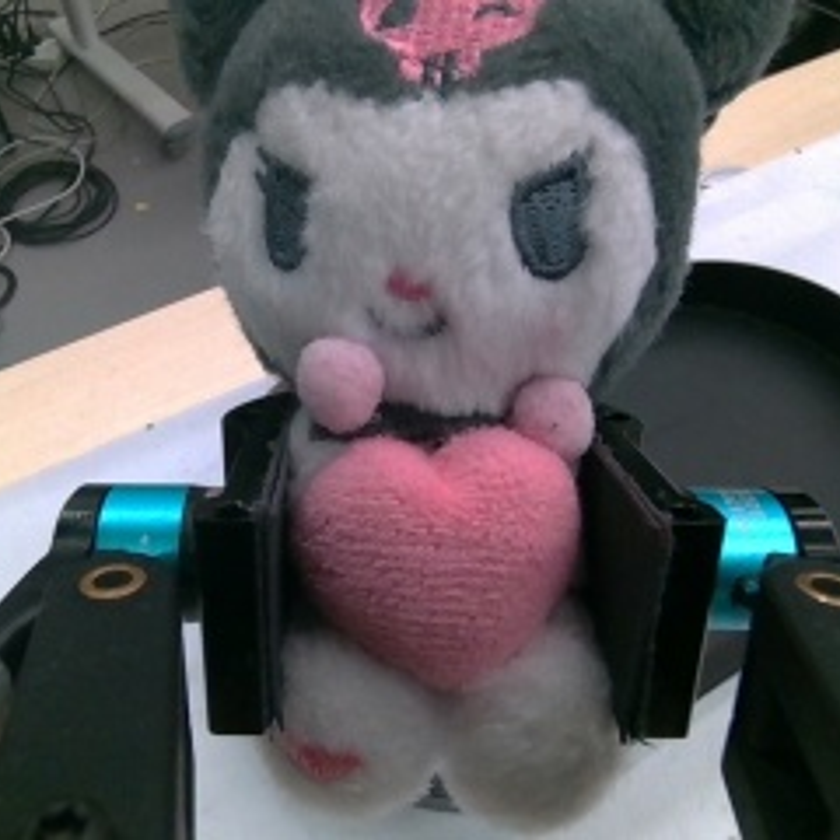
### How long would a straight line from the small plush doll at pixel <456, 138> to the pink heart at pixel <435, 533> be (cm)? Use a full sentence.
A string stretched from the small plush doll at pixel <456, 138> to the pink heart at pixel <435, 533> would measure 3.4 cm.

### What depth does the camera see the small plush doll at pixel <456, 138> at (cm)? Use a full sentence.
The z-distance from the camera to the small plush doll at pixel <456, 138> is 6.0 cm.

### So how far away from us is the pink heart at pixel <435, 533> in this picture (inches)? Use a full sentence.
The z-distance from the camera to the pink heart at pixel <435, 533> is 2.7 in.

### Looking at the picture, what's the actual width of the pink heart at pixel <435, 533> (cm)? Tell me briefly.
The pink heart at pixel <435, 533> measures 2.6 cm across.

